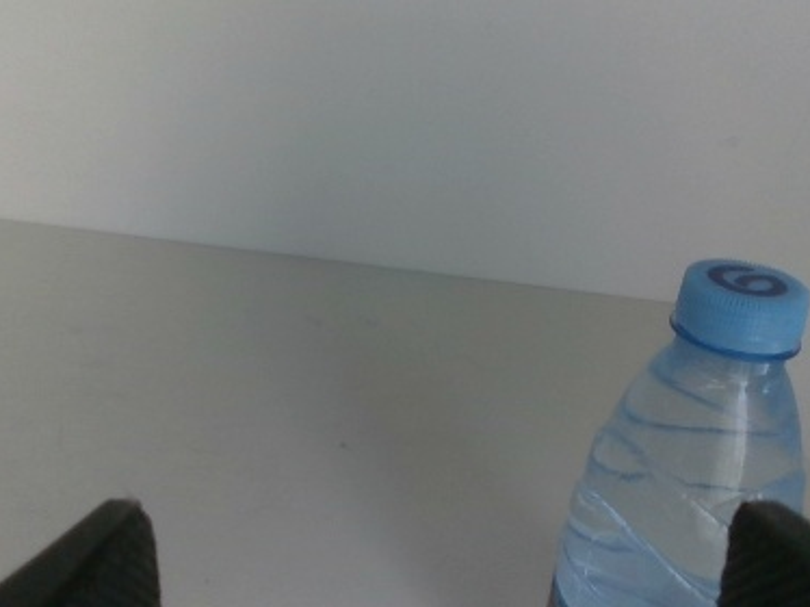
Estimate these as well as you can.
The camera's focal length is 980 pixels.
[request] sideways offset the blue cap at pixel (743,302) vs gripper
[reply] right by 7.6cm
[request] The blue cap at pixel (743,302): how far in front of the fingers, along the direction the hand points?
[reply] approximately 11.9cm
